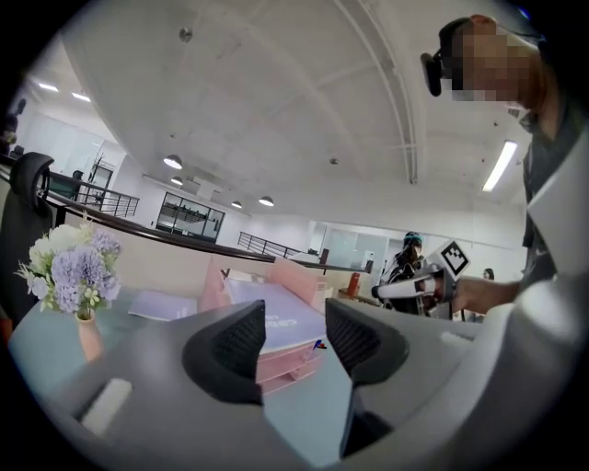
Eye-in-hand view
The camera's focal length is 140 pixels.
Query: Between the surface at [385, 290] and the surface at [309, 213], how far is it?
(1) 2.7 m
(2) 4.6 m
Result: (2)
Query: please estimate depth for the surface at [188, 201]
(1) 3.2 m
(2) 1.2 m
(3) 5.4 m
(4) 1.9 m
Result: (3)
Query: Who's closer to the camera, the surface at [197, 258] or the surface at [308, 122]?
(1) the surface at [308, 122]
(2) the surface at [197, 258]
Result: (2)
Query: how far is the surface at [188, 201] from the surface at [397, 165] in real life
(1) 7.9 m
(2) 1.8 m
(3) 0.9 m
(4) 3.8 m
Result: (1)
